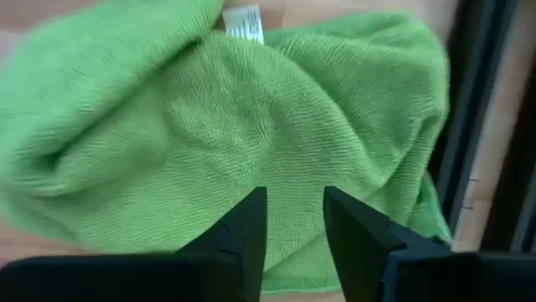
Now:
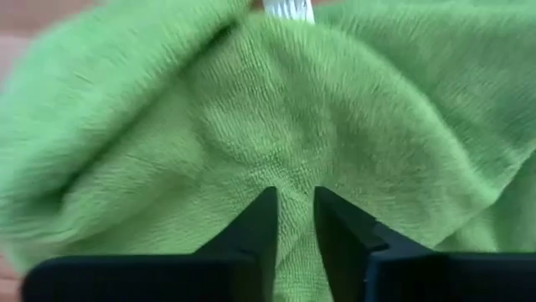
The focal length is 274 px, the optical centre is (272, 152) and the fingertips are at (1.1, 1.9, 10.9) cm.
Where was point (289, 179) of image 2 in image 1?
[236, 160]
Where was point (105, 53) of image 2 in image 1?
[96, 53]
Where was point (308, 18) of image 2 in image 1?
[259, 38]
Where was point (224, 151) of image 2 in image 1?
[185, 136]
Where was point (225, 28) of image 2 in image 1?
[192, 43]
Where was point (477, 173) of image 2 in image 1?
[372, 163]
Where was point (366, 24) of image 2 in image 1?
[297, 48]
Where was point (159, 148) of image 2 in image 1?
[134, 128]
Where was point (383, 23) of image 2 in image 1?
[309, 49]
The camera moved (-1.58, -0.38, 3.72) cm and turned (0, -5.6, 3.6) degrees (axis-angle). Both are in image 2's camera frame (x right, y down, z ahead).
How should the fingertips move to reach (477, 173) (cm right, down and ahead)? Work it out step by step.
Same point in image 1: (372, 163)
Lens distortion: small
Corrected for the turn = (372, 163) rotated by (0, 5.6, -3.6) degrees = (404, 156)
Shift in x = 404 − 477 = -73 px
Pixels from centre = 404 − 272 = 132 px
Depth = (focal length × move right − pixels from centre × move ahead) / shift = (274 × (-1.58) − 132 × 3.72) / (-73) = (-432.92 − 491.04) / (-73) = -923.96 / (-73) = 12.7 cm
Right of the camera ≈ 9.7 cm
Down from the camera ≈ 1.0 cm
Offset = (right, down, depth) − fingertips = (9.7, 1.0, 12.7) − (1.1, 1.9, 10.9) = (8.6, -0.9, 1.8) cm
Between the fingers? no
